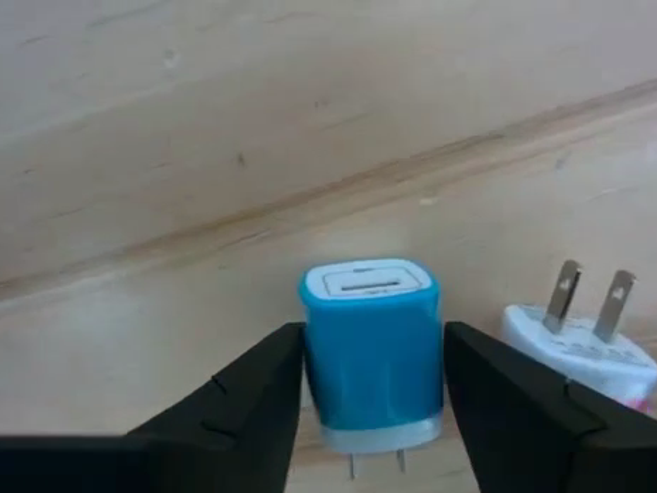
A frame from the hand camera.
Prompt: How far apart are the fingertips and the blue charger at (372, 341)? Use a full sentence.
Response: The Euclidean distance from the gripper fingertips to the blue charger at (372, 341) is 1.9 cm.

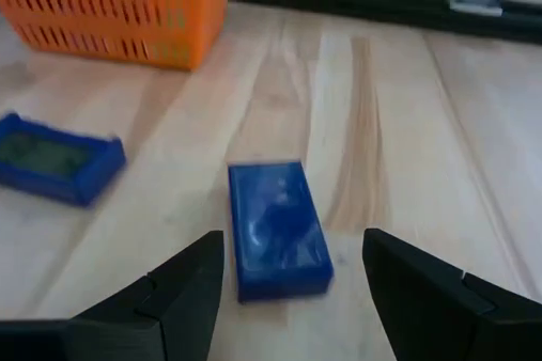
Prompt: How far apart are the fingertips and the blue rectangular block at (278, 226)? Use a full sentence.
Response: The Euclidean distance from the gripper fingertips to the blue rectangular block at (278, 226) is 2.8 cm.

